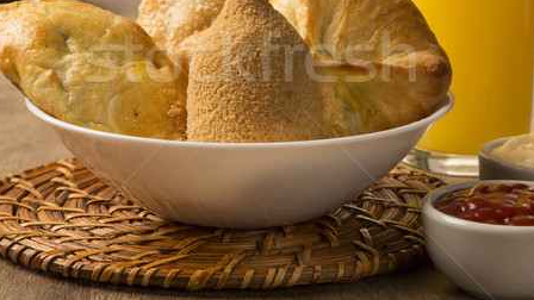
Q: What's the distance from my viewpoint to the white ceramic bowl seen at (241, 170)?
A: approx. 21.0 in
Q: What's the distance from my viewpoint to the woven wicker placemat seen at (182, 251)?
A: approx. 21.8 in
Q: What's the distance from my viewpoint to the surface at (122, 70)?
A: approx. 23.0 in
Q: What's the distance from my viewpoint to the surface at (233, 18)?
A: approx. 22.0 in
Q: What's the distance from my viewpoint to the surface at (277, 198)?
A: approx. 21.7 in
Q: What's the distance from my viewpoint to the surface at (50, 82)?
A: approx. 22.5 in
